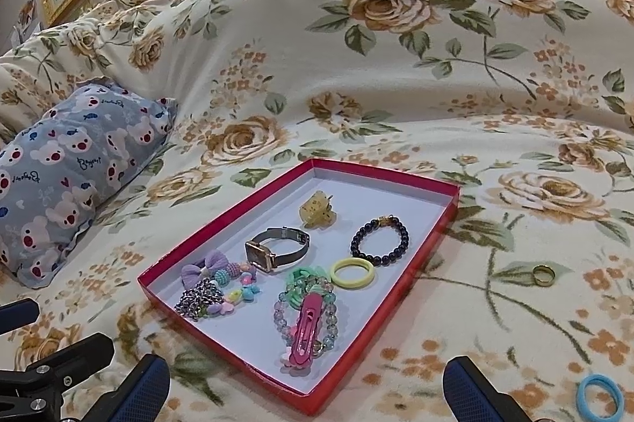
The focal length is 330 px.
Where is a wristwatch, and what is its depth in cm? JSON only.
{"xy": [259, 255], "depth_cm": 31.0}
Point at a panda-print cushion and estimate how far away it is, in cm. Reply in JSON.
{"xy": [35, 197], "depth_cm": 45.0}
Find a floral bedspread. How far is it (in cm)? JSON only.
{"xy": [564, 90], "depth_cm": 39.1}
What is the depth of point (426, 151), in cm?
45.3
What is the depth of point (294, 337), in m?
0.229
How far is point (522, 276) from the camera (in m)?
0.240
